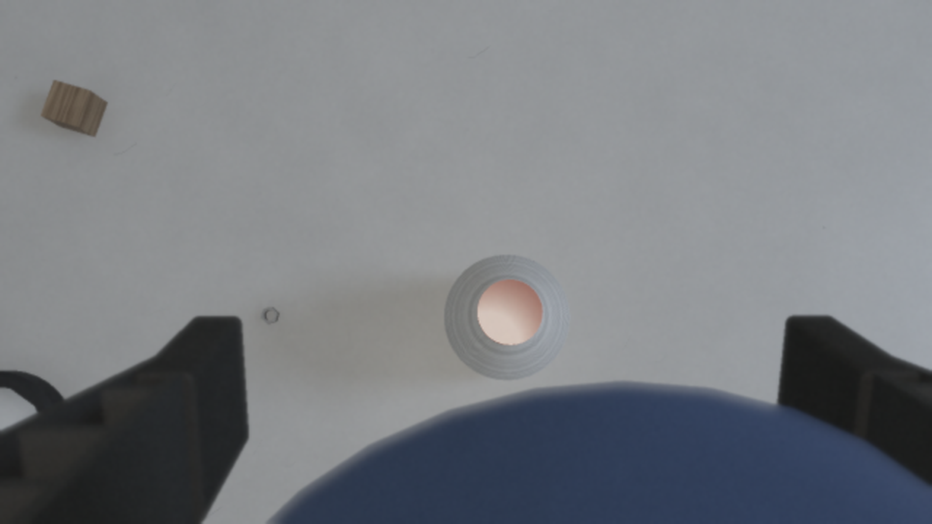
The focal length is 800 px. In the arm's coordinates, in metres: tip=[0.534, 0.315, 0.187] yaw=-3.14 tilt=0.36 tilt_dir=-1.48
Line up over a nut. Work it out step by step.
Nut: at (265, 312)
Going straight down, the gripper lands at: (488, 366)
Offset right in the image: about -0.139 m
Offset up in the image: about 0.033 m
Image right, in the arm's axes = (cos(yaw), sin(yaw)) = (cos(-3.14), sin(-3.14)) = (-1.000, -0.002)
Image up, in the arm's axes = (-sin(yaw), cos(yaw)) = (0.002, -1.000)
Move = offset right * image right + offset up * image up = -0.139 * (-1.000, -0.002) + 0.033 * (0.002, -1.000) = (0.139, -0.033) m
New position = tip + move = (0.534, 0.315) + (0.139, -0.033) = (0.673, 0.282) m
Distance to move = sqrt(0.139^2 + (-0.033)^2) = 0.143 m
Lined up before the move (within 0.02 m)? 0.143 >= 0.02, so no
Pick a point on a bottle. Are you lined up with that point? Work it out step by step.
Bottle: at (507, 318)
Going straight down, the gripper lands at: (488, 366)
Offset right in the image: about 0.008 m
Offset up in the image: about 0.022 m
Image right, in the arm's axes = (cos(yaw), sin(yaw)) = (cos(-3.14), sin(-3.14)) = (-1.000, -0.002)
Image up, in the arm's axes = (-sin(yaw), cos(yaw)) = (0.002, -1.000)
Move = offset right * image right + offset up * image up = 0.008 * (-1.000, -0.002) + 0.022 * (0.002, -1.000) = (-0.008, -0.022) m
New position = tip + move = (0.534, 0.315) + (-0.008, -0.022) = (0.526, 0.293) m
Distance to move = sqrt((-0.008)^2 + (-0.022)^2) = 0.023 m
Lined up (within 0.02 m)? 0.023 >= 0.02, so no
